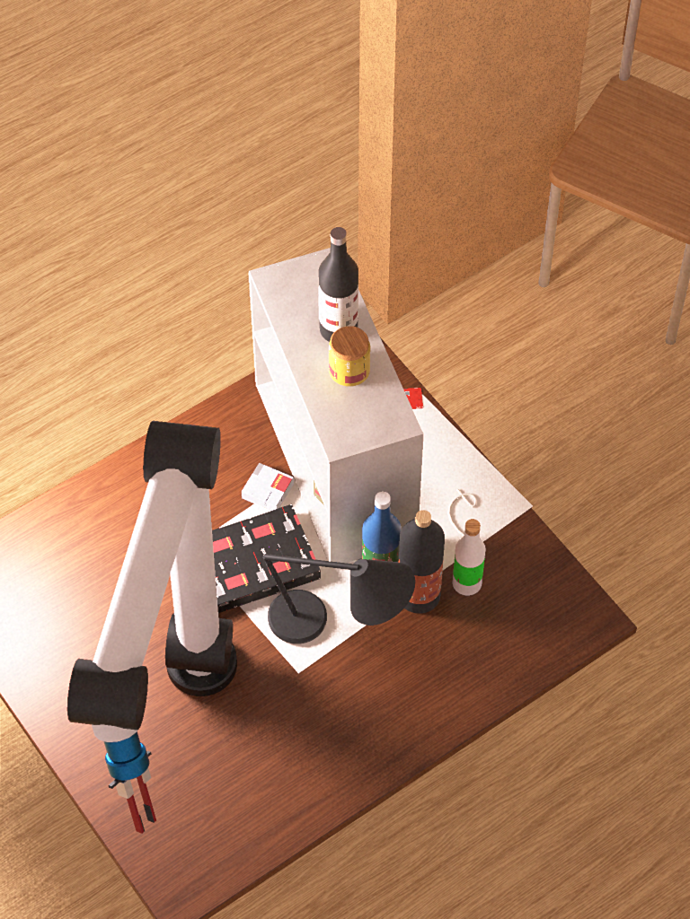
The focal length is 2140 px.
Operator: Distance of the bottle at (338, 287) relative to pixel (689, 648)?
[A] 1.7 metres
[B] 1.0 metres
[C] 2.7 metres
[D] 0.6 metres
Robot: A
Operator: What's the distance to pixel (255, 555) from the camera position?
[A] 2.0 metres
[B] 4.4 metres
Robot: B
Operator: Need the farther of the book at (248, 562) and pixel (130, 582) from the camera.
[A] pixel (130, 582)
[B] the book at (248, 562)
Robot: B
Operator: I'd like the distance from the camera to the box at (267, 487).
[A] 4.5 metres
[B] 9.3 metres
[C] 6.4 metres
[D] 13.4 metres
Robot: A
Operator: What distance separates the bottle at (338, 287) from the camera?
[A] 2.6 metres
[B] 1.7 metres
[C] 4.0 metres
Robot: C
Operator: Compare pixel (413, 515) with pixel (35, 407): which one is closer to the camera?
[A] pixel (35, 407)
[B] pixel (413, 515)
Robot: B
Operator: Is pixel (332, 558) or is pixel (67, 255) the farther one from the camera?
[A] pixel (332, 558)
[B] pixel (67, 255)
Robot: B
